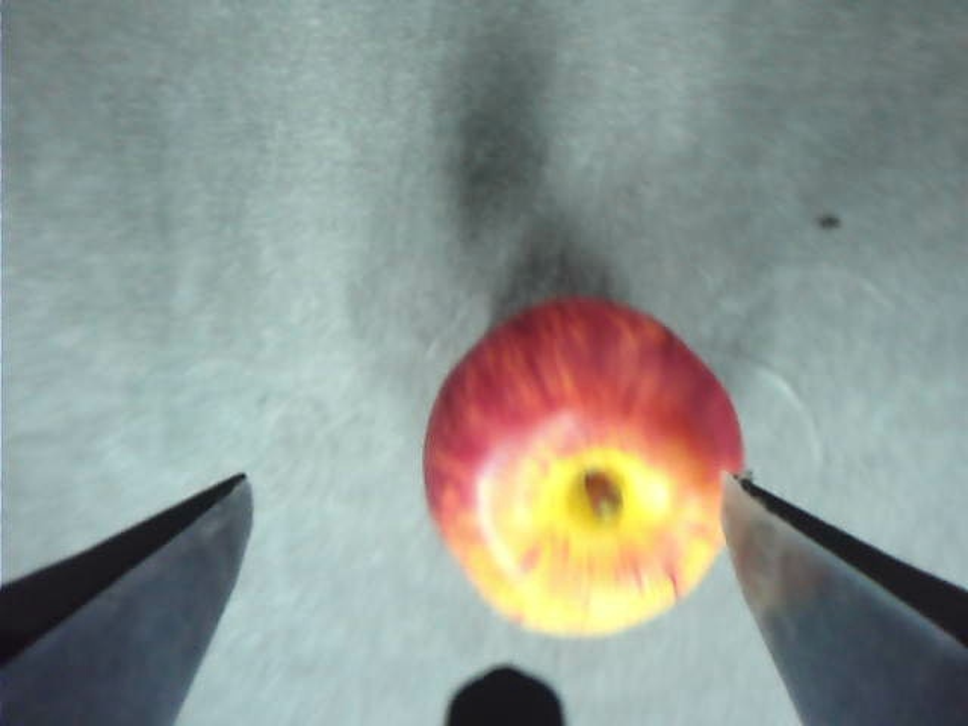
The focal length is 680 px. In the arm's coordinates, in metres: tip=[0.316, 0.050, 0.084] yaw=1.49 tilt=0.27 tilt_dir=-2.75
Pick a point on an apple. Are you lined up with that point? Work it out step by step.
Apple: at (583, 460)
Spot straight below the gripper: (499, 482)
Gap right in the picture ≈ 0.018 m
Gap up in the picture ≈ 0.005 m
Picture right, in the arm's axes = (cos(yaw), sin(yaw)) = (cos(1.49), sin(1.49)) = (0.081, 0.997)
Picture up, in the arm's axes = (-sin(yaw), cos(yaw)) = (-0.997, 0.081)
Move = gap right × picture right + gap up × picture up = 0.018 × (0.081, 0.997) + 0.005 × (-0.997, 0.081) = (-0.004, 0.018) m
Goal = tip + move = (0.316, 0.050) + (-0.004, 0.018) = (0.312, 0.068) m
Distance to move = √((-0.004)² + 0.018²) = 0.018 m
Lined up (within 0.02 m)? 0.018 < 0.02, so yes
